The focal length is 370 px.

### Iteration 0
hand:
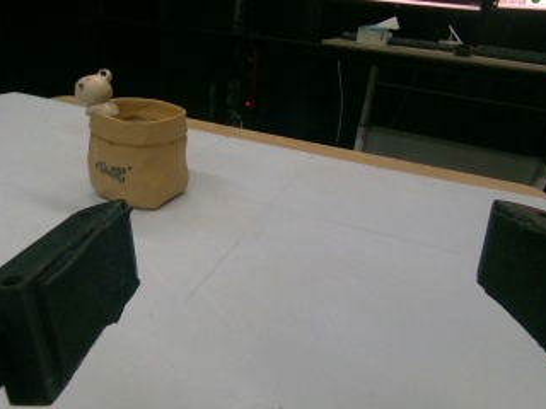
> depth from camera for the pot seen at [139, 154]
28.9 centimetres
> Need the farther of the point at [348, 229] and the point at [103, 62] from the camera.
The point at [103, 62]
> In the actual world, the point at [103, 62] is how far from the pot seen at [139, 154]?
139.6 centimetres
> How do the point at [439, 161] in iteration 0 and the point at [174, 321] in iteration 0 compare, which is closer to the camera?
The point at [174, 321] in iteration 0
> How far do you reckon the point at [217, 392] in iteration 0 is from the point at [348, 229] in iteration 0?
17.8 centimetres

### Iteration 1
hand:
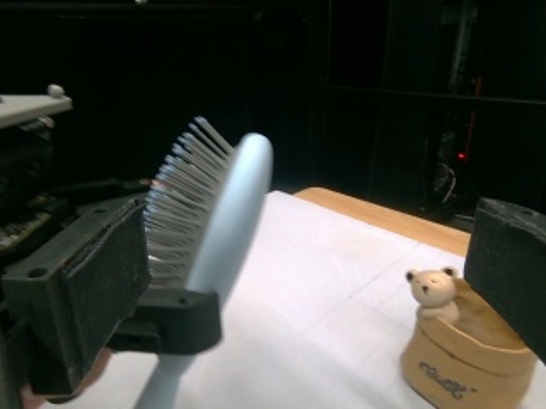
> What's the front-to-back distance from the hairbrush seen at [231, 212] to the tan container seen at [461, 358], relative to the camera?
9.3 centimetres
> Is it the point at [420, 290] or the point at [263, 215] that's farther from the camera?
The point at [263, 215]
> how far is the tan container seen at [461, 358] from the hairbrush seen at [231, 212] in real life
19.2 centimetres
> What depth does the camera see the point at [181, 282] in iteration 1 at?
13.5 centimetres
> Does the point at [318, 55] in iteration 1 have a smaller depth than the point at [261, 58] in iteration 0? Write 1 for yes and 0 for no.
1

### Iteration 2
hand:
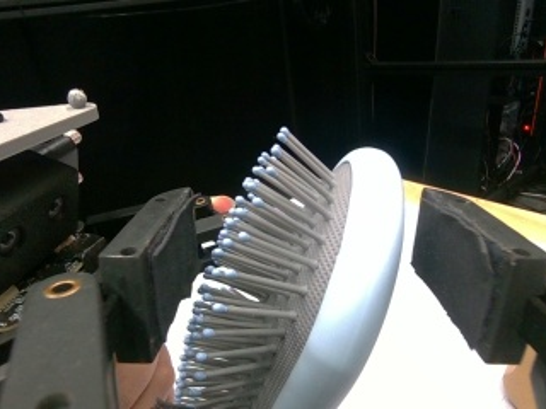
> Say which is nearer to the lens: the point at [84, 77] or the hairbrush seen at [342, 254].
The hairbrush seen at [342, 254]

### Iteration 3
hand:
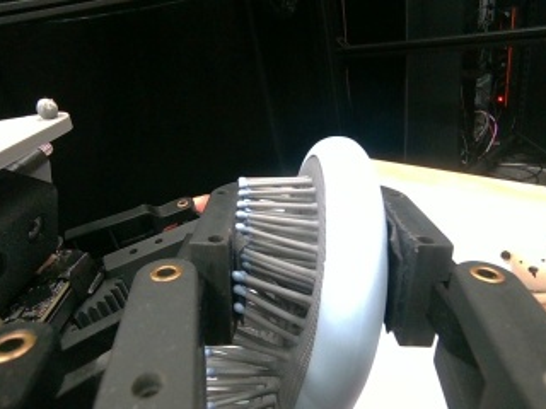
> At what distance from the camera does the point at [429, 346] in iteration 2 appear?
29.5 centimetres
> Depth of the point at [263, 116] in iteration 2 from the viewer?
134.4 centimetres
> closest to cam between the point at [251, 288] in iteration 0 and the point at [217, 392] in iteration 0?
The point at [217, 392] in iteration 0
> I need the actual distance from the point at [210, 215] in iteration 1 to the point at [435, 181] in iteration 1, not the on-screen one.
192.1 centimetres
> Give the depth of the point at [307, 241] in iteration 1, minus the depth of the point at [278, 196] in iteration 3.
39.8 centimetres
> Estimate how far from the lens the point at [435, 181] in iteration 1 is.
186.4 centimetres
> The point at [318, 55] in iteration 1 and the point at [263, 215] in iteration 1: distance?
104.8 centimetres
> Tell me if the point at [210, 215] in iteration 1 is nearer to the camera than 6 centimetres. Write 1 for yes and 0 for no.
0
